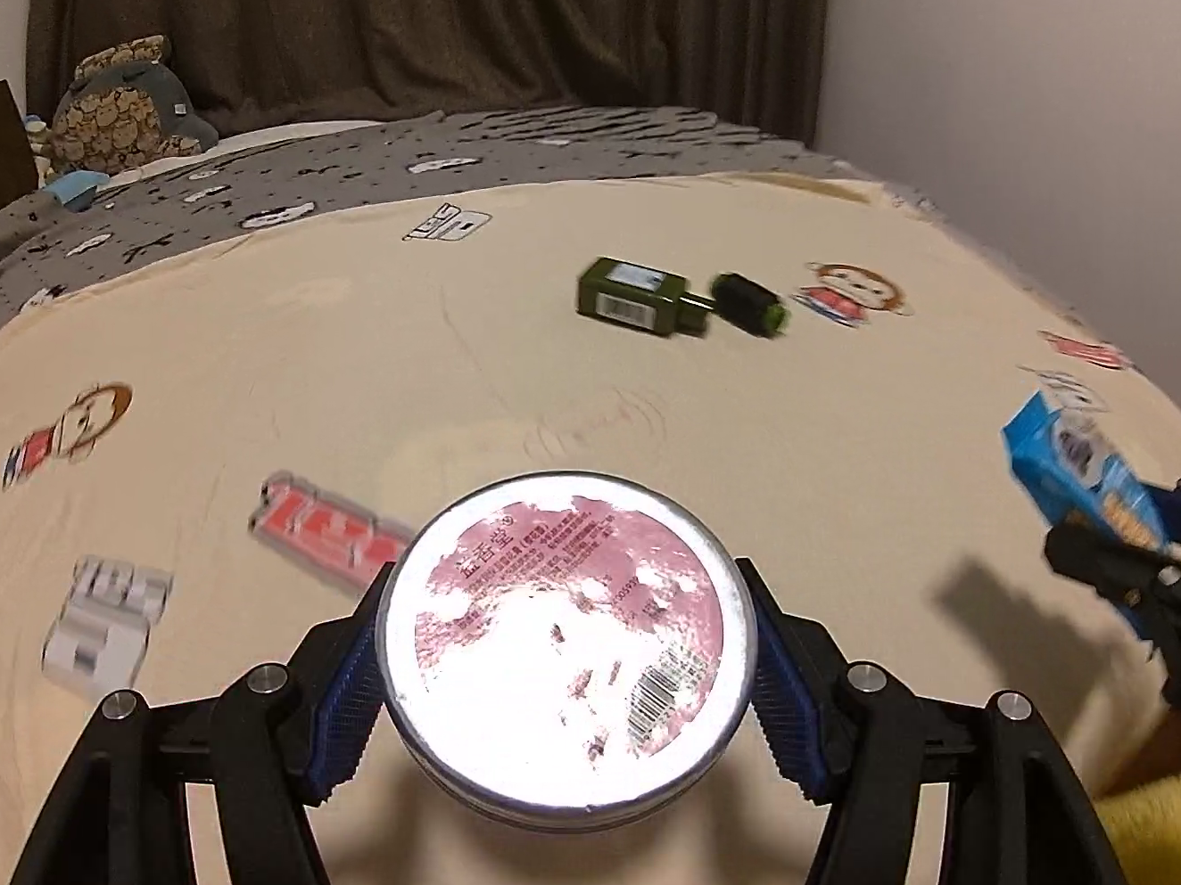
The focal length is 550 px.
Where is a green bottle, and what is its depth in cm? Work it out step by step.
Position in the image: (636, 295)
Edges: (578, 282), (709, 316)
Size in the image = sqrt((709 - 578)**2 + (316 - 282)**2) = 135 px
Real size ~ 8.2 cm
Distance = focal length * real size / size in the image = 550 * 8.2 / 135 = 33.4 cm
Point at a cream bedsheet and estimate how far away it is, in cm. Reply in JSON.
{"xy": [391, 356], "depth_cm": 30.4}
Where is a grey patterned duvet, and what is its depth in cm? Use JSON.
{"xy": [123, 231], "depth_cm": 57.8}
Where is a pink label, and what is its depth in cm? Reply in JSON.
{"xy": [565, 650], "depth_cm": 8.5}
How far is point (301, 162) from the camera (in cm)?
76.3
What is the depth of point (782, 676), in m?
0.080
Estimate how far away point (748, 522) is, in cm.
21.3
